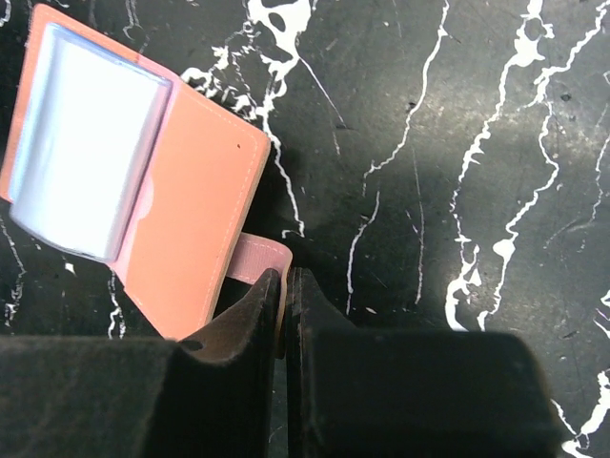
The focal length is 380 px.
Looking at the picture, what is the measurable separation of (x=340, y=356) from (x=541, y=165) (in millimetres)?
131

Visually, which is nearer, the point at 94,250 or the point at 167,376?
the point at 167,376

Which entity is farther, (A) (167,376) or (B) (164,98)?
(B) (164,98)

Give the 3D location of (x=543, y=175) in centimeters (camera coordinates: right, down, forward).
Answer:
(8.4, -2.0, 13.2)

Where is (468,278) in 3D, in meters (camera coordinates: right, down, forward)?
(0.063, 0.018, 0.145)

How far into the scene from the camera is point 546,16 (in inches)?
4.89

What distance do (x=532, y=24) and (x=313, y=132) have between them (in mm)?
85

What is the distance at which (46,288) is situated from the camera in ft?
0.717

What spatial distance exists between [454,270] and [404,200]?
33 mm

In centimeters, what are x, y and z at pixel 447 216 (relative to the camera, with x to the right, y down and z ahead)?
(5.5, -0.6, 14.4)

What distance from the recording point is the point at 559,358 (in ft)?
0.458

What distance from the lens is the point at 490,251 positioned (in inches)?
5.56

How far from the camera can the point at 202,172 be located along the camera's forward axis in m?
0.144

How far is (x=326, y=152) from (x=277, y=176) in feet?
0.079

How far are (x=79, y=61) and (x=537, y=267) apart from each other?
207 mm

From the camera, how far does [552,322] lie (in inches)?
5.45

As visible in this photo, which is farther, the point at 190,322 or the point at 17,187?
the point at 17,187

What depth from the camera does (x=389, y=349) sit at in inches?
1.38

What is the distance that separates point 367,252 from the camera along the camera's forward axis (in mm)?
156

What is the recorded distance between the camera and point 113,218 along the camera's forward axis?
6.80 inches

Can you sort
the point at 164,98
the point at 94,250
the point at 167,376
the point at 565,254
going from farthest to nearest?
the point at 94,250, the point at 164,98, the point at 565,254, the point at 167,376

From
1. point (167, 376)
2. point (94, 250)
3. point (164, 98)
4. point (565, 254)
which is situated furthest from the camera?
point (94, 250)

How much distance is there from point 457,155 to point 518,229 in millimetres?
35
